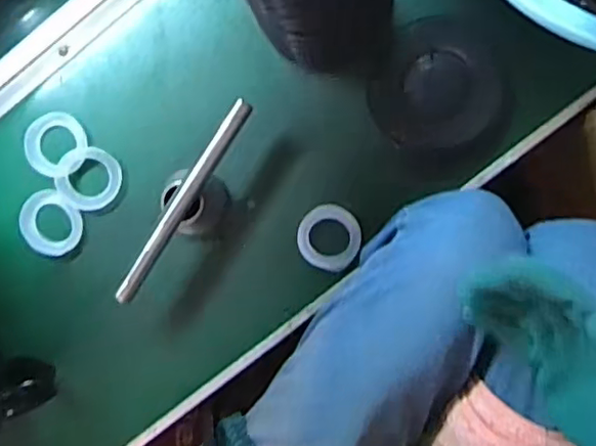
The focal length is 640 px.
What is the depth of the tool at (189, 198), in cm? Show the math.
Edge pixels: (246, 100), (118, 302)
Physical size across the view ≈ 21.5 cm
Size in the image = √((246 - 118)² + (302 - 100)²) = 239 px
Depth = focal length · physical size / size in the image = 640 · 21.5 / 239 = 57.6 cm
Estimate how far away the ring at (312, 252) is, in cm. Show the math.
Edge pixels: (329, 203), (329, 271)
Physical size across the view ≈ 6.4 cm
Size in the image = 271 - 203 = 68 px
Depth = focal length · physical size / size in the image = 640 · 6.4 / 68 = 60.2 cm
